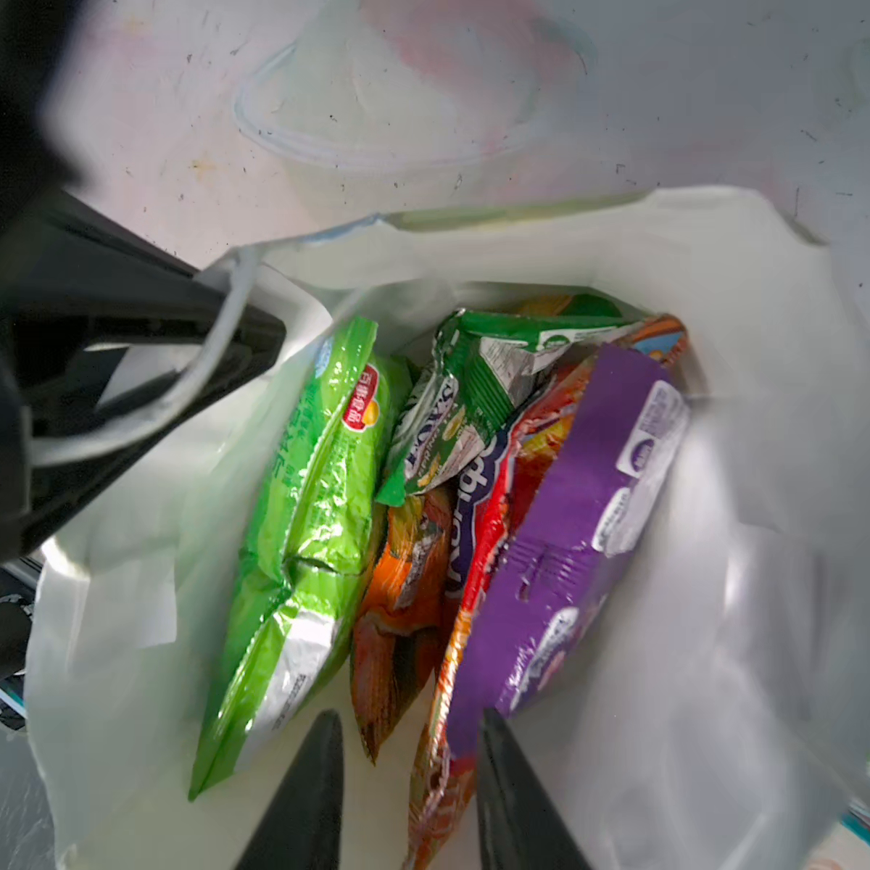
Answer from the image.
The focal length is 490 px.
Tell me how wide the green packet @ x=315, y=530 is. Around 0.050 meters, I'd say.
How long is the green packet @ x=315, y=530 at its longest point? Estimated 0.160 meters.
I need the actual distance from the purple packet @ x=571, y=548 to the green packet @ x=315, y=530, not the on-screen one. Around 0.088 meters.
